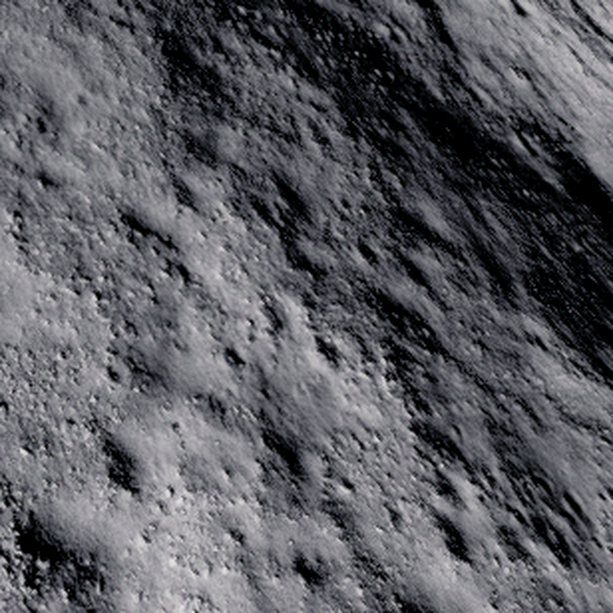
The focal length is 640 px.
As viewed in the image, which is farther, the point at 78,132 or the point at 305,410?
the point at 78,132

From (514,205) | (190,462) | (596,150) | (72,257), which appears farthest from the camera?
(596,150)

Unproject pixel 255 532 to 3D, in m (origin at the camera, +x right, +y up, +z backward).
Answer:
(-0.58, -2.38, -7.54)

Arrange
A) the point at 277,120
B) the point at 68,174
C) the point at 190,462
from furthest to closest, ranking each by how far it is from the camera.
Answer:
the point at 277,120
the point at 68,174
the point at 190,462

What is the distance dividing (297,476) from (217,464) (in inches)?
39.0

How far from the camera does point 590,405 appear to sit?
10.9 m

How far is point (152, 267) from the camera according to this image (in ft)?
28.5

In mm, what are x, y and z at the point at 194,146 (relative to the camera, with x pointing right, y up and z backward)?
(-1880, 2687, -10210)

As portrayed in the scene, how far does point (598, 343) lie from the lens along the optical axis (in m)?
12.1

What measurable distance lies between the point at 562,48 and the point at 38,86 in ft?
60.8

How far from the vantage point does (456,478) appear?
356 inches

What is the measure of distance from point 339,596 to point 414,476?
1.84 metres

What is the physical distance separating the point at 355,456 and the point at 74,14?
8570 mm

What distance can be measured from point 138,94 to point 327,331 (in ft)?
16.5

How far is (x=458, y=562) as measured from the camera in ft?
27.6

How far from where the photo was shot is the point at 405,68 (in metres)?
15.1

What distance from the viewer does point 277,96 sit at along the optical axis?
11.9m

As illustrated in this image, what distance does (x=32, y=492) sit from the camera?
22.2ft

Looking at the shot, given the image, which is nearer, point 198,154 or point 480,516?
point 480,516

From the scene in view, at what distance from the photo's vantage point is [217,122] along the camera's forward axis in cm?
1080

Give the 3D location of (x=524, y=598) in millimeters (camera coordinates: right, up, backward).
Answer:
(2569, -3351, -8522)

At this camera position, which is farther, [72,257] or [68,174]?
[68,174]

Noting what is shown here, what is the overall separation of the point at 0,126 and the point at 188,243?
315 cm
